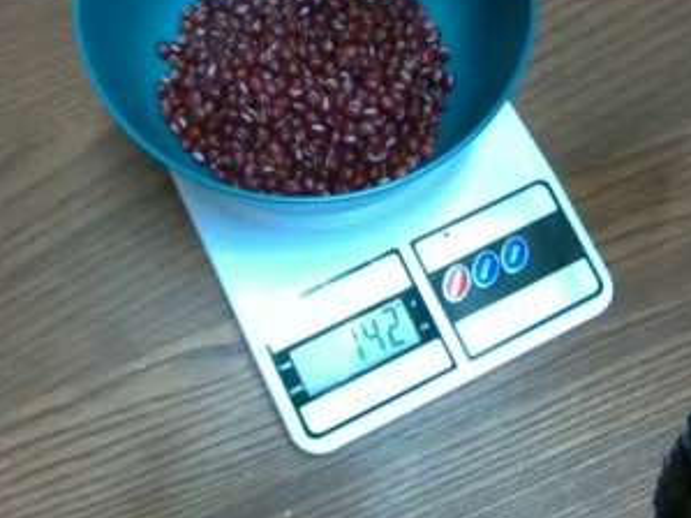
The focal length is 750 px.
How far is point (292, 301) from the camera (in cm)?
31.8
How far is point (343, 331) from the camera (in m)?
0.316
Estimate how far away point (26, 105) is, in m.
0.372
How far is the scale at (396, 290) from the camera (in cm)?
33.1
